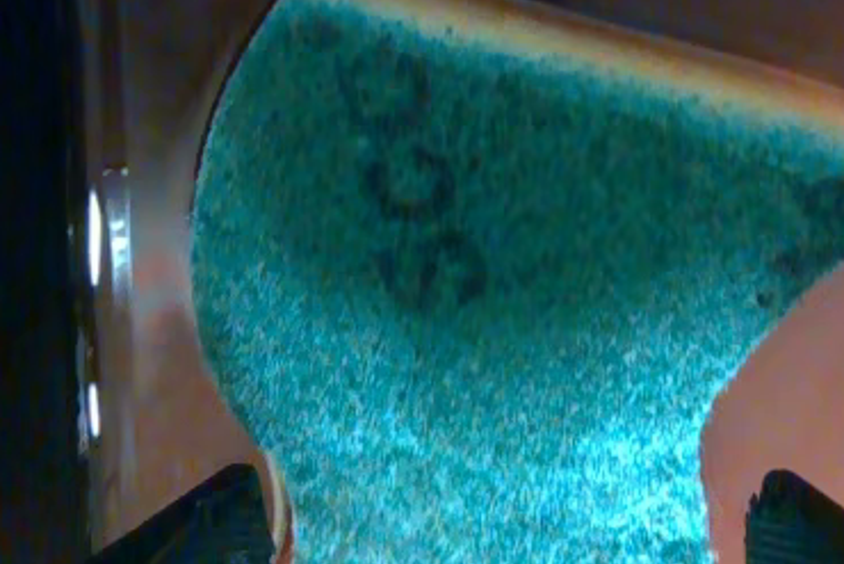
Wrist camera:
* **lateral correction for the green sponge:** 2 mm right
